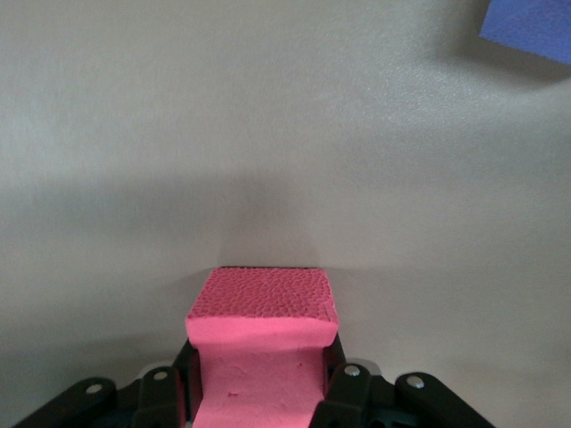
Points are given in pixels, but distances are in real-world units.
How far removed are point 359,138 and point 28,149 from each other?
17.0cm

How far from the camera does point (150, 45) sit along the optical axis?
0.544 ft

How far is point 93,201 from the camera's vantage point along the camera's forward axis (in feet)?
0.592

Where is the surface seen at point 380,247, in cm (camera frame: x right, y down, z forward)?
(5.1, 1.8, 18.8)

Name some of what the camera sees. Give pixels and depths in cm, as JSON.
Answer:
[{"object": "bright red block", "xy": [260, 356], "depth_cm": 12.9}]

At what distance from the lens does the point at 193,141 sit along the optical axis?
0.175 meters

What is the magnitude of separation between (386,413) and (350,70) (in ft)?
0.481

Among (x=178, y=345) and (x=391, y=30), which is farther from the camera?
(x=178, y=345)

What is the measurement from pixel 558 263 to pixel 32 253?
0.953ft

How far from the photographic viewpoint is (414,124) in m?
0.175

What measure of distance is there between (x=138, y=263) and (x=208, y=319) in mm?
79

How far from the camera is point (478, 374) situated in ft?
0.676

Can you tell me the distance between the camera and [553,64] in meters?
0.169

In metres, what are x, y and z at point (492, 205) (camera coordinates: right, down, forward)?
(0.110, -0.005, 0.184)

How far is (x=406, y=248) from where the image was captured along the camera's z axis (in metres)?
0.189

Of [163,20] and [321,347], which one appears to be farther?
[163,20]

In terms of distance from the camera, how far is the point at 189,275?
0.613 ft

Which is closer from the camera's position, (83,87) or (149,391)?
(149,391)
